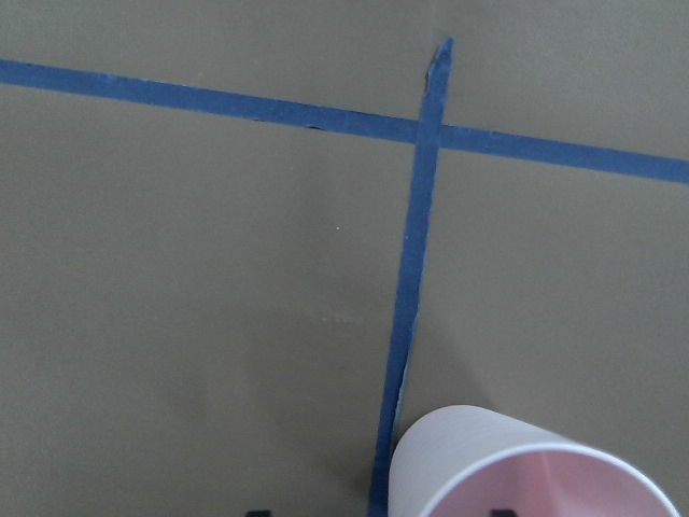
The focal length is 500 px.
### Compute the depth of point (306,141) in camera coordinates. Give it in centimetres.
20.8 centimetres

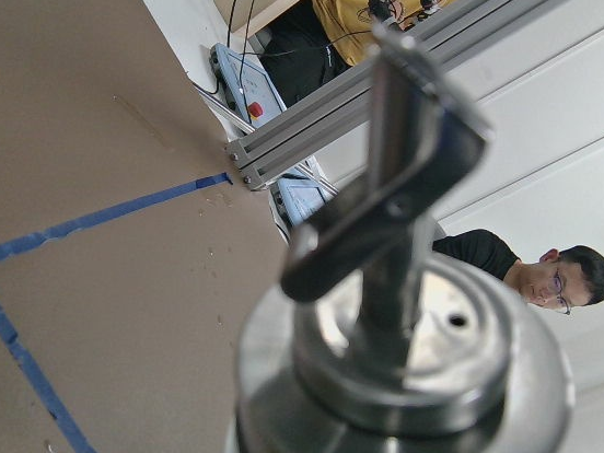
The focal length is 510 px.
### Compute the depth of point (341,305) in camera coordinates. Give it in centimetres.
14.6 centimetres

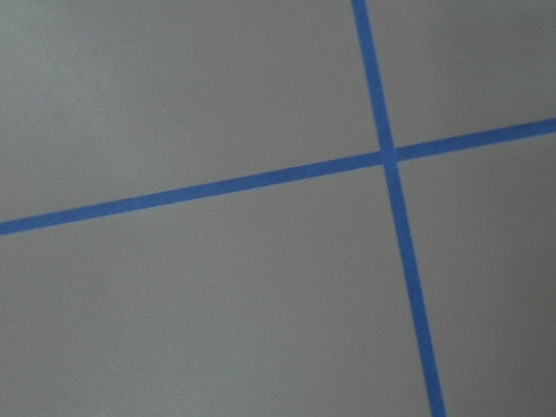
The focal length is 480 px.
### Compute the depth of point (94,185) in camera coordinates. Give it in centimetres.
37.3 centimetres

